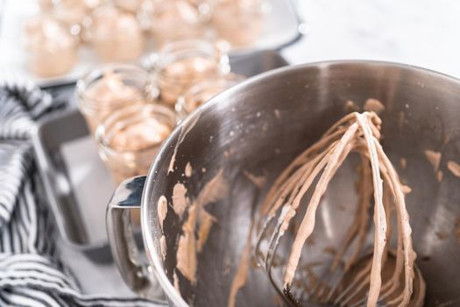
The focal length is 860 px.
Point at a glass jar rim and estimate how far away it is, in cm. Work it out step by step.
Pixel: (100, 74)
Endpoints: (76, 91), (148, 74)
Apparent size = √((148 - 76)² + (91 - 74)²) = 74 px
True size ≈ 6.9 cm
Depth = focal length · true size / apparent size = 860 · 6.9 / 74 = 80.2 cm
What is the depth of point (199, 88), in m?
0.757
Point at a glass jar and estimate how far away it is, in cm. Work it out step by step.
Pixel: (133, 139)
Endpoints: (107, 167), (165, 106)
Apparent size = √((165 - 107)² + (167 - 106)²) = 84 px
True size ≈ 7.1 cm
Depth = focal length · true size / apparent size = 860 · 7.1 / 84 = 72.7 cm
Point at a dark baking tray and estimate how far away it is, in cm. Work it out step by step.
Pixel: (86, 168)
Endpoints: (49, 203), (273, 51)
Apparent size = √((273 - 49)² + (203 - 51)²) = 271 px
True size ≈ 24.7 cm
Depth = focal length · true size / apparent size = 860 · 24.7 / 271 = 78.4 cm
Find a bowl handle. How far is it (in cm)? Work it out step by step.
Pixel: (127, 241)
Endpoints: (119, 185), (141, 296)
Apparent size = √((141 - 119)² + (296 - 185)²) = 113 px
True size ≈ 7.9 cm
Depth = focal length · true size / apparent size = 860 · 7.9 / 113 = 60.1 cm
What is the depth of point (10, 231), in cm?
71.1
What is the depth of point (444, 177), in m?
0.612
